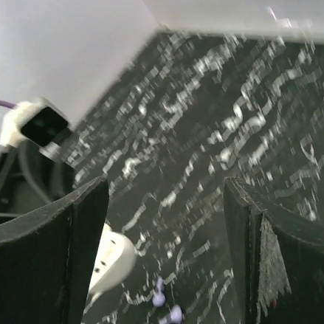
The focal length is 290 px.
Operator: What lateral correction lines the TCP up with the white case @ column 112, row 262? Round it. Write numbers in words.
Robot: Four centimetres to the left.
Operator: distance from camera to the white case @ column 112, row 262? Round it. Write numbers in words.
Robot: Twenty-one centimetres.
